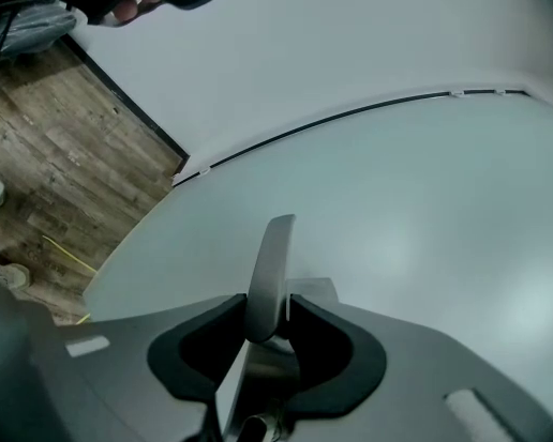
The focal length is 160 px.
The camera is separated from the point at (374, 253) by 31.6cm.
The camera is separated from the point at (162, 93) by 61.9cm.
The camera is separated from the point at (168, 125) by 79.0cm.
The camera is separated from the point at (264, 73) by 57.3cm.
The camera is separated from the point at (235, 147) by 77.9cm.
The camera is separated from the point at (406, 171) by 36.5cm.
